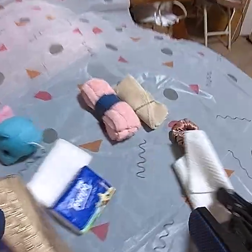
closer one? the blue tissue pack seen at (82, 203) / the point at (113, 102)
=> blue tissue pack seen at (82, 203)
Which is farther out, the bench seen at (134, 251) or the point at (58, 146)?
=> point at (58, 146)
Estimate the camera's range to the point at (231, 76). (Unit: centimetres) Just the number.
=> 52
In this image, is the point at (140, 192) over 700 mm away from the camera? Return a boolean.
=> false
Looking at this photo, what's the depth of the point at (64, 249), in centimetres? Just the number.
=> 16
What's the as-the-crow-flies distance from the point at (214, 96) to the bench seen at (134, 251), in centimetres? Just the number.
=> 36
